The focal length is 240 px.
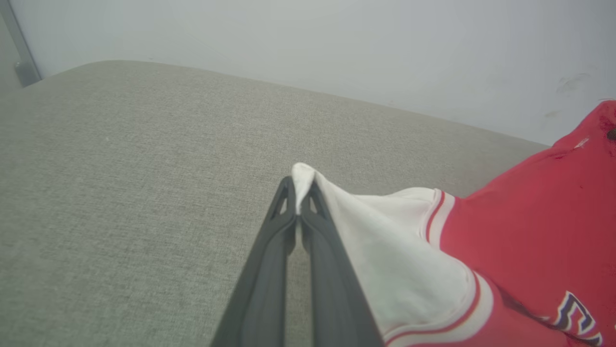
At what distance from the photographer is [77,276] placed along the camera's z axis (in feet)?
0.435

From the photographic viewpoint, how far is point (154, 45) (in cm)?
56.5

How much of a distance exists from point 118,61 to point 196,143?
0.307 metres

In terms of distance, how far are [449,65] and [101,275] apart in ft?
2.380

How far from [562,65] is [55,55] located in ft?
4.396

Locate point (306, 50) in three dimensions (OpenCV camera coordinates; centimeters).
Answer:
(-0.5, -28.0, 56.4)

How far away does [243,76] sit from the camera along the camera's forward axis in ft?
1.985

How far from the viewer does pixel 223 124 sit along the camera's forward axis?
0.271m

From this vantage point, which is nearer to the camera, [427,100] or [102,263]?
[102,263]

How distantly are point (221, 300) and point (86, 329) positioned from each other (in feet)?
0.236

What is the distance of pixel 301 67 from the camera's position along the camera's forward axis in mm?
588

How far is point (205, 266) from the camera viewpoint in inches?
6.01

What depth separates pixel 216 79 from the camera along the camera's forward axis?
0.379m

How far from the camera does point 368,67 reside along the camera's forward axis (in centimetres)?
58.7

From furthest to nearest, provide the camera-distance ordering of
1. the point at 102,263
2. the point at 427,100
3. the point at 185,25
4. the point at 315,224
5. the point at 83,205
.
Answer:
the point at 427,100 → the point at 185,25 → the point at 83,205 → the point at 102,263 → the point at 315,224

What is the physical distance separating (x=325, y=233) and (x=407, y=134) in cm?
31.5

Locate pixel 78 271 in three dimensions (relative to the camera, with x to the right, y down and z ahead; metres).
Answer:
(-0.141, 0.065, 0.135)

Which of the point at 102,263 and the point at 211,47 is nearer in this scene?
the point at 102,263

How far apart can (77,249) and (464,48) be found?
2.446 ft

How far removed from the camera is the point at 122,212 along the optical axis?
0.166 metres

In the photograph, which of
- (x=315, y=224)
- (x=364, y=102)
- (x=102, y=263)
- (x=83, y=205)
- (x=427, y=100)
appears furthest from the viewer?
(x=427, y=100)

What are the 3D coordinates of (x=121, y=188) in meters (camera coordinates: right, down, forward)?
(-0.148, 0.018, 0.181)
